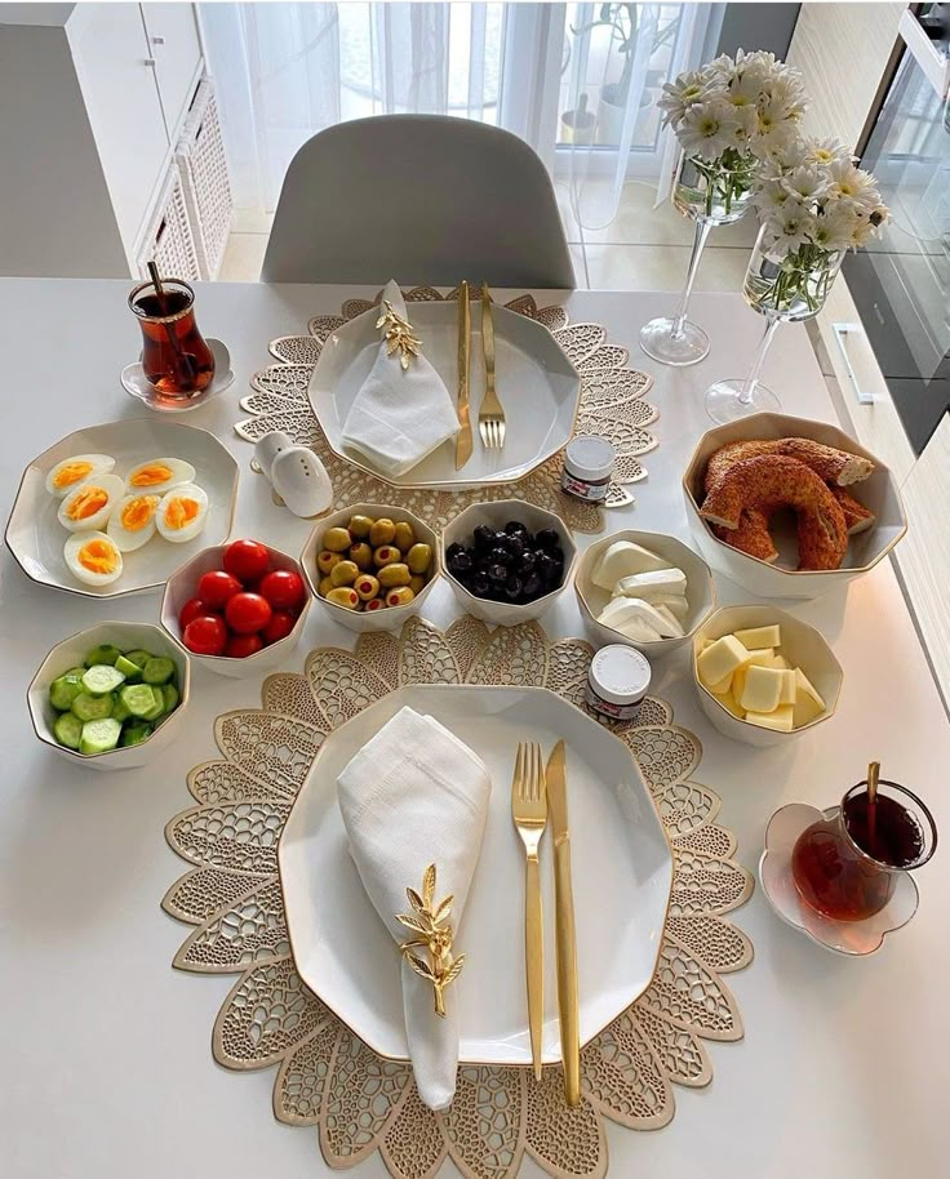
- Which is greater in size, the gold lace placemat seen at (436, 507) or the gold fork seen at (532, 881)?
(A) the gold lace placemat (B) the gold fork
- A
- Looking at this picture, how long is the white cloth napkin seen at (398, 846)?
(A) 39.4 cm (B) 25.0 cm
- B
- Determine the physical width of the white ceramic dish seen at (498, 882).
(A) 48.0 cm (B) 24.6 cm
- B
